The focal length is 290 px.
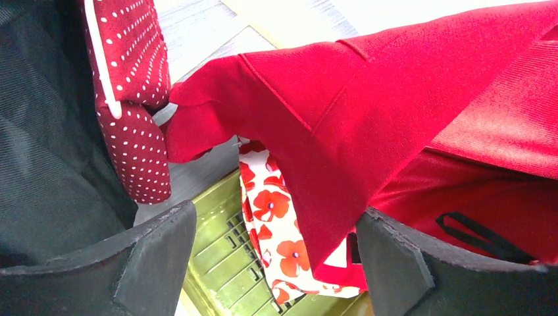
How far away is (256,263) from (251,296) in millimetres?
52

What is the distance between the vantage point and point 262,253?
44.5cm

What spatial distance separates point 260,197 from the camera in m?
0.398

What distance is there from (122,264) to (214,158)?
1.538 feet

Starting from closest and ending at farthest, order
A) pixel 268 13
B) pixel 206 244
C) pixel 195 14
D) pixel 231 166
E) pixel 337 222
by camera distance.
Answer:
1. pixel 337 222
2. pixel 206 244
3. pixel 231 166
4. pixel 195 14
5. pixel 268 13

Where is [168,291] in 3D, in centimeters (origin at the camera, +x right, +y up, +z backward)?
(-4.2, -5.0, -10.7)

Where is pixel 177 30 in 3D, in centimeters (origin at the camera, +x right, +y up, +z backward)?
(-21.7, 27.6, -60.4)

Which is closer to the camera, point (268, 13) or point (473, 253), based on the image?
point (473, 253)

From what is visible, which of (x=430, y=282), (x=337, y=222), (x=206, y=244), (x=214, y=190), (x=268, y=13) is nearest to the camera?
(x=430, y=282)

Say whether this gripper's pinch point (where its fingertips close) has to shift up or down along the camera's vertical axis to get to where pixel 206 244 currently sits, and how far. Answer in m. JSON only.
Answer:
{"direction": "down", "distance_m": 0.120}

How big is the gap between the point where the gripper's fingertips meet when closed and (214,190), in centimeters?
24.1

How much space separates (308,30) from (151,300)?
0.717 metres

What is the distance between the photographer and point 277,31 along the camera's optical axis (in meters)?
0.672

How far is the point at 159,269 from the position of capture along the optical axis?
3.87 inches

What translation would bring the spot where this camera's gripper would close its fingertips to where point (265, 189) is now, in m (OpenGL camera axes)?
(-0.016, -0.023, -0.241)

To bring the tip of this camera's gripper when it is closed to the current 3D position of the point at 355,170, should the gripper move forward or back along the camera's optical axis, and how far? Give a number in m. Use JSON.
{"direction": "back", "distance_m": 0.020}

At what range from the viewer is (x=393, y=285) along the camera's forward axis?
97 mm

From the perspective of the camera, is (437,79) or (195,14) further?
(195,14)

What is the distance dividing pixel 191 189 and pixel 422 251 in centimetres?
47.2

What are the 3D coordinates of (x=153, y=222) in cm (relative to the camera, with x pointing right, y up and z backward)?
(-4.6, -2.3, -10.4)

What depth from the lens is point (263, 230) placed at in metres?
0.433

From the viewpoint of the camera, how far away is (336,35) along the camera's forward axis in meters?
0.719

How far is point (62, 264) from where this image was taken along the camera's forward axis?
6.7 centimetres

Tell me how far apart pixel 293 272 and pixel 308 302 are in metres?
0.068

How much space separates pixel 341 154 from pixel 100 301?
0.345 feet

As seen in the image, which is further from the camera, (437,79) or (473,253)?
(437,79)

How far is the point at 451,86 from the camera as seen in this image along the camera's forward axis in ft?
0.361
